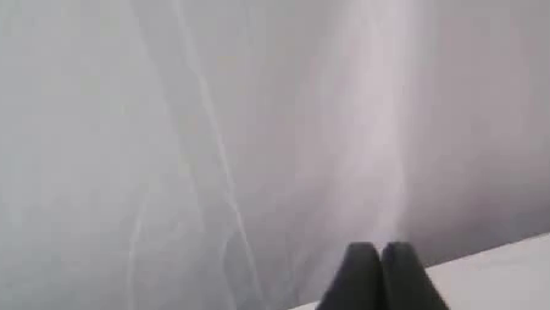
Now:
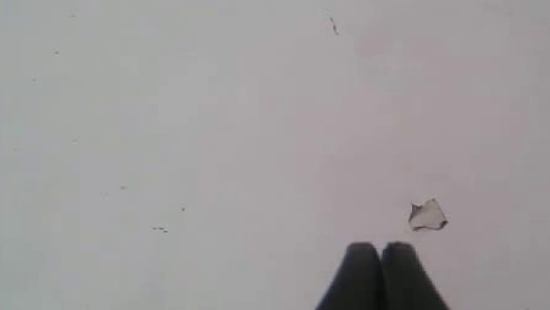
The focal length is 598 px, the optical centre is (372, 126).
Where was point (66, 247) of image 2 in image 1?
out of view
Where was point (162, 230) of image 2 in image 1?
out of view
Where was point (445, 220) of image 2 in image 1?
out of view
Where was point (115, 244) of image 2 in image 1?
out of view
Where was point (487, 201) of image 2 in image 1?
out of view
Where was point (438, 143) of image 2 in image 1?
out of view
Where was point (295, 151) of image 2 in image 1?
out of view
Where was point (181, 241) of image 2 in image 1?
out of view
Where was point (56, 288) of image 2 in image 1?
out of view
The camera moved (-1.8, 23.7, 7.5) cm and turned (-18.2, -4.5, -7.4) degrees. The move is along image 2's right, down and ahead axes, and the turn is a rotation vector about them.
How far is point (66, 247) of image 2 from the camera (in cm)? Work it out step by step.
In image 1: out of view, so can't triangulate
Depth by eye: about 30.7 cm
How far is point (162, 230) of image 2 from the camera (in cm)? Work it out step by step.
In image 1: out of view, so can't triangulate
Depth by eye: about 31.5 cm
